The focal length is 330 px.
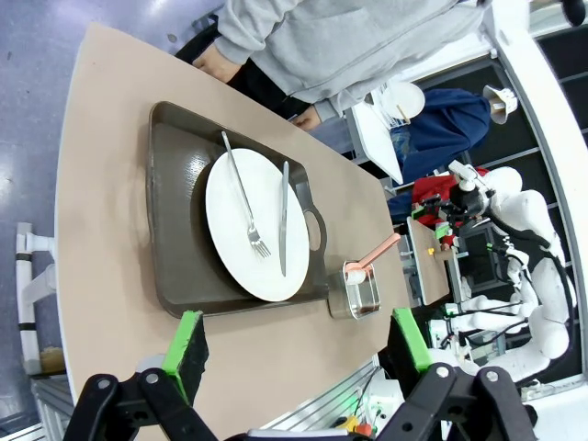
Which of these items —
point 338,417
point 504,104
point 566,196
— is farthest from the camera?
point 566,196

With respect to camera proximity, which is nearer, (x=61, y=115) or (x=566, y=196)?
(x=61, y=115)

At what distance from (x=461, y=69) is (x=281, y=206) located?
548.3 cm

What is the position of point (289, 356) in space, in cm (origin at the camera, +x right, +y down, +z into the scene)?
(-0.6, 22.0, 53.4)

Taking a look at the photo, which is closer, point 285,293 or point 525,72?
point 285,293

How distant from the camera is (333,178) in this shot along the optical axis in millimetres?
895

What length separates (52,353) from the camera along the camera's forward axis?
828 millimetres

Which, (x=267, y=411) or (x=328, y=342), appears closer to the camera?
(x=267, y=411)

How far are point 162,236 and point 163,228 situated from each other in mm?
11

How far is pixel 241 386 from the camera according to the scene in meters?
0.424

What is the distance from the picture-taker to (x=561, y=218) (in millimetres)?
3768

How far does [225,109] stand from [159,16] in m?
1.707

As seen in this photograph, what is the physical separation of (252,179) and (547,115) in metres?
5.090

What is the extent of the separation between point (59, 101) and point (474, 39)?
559.2 centimetres

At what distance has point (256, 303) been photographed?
1.599ft

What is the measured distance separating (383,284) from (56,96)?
1455 millimetres

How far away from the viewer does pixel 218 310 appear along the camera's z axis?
0.419 meters

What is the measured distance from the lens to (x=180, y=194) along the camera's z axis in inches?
16.95

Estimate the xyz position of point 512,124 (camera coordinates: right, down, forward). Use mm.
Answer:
(3349, -1546, 4176)

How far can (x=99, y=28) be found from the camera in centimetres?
36.1

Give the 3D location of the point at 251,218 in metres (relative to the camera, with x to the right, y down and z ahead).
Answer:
(-0.066, -0.011, 0.518)

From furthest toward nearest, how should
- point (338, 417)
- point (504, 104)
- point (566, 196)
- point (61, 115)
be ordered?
point (566, 196)
point (504, 104)
point (61, 115)
point (338, 417)

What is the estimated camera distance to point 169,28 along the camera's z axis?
5.663ft
